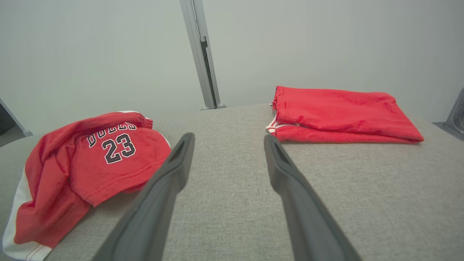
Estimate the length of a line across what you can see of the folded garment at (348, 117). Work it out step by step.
Real size ≈ 20.0 cm
Endpoints: (275, 113), (410, 121)
Size in the image = √((410 - 275)² + (121 - 113)²) = 135 px
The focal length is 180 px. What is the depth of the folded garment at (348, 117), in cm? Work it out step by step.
Distance = focal length × real size / size in the image = 180 × 20.0 / 135 = 26.7 cm
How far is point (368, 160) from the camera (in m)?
0.223
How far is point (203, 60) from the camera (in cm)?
64.8
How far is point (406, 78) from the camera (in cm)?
62.3
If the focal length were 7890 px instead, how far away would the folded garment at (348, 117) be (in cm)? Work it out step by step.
Distance = focal length × real size / size in the image = 7890 × 20.0 / 135 = 1168.9 cm
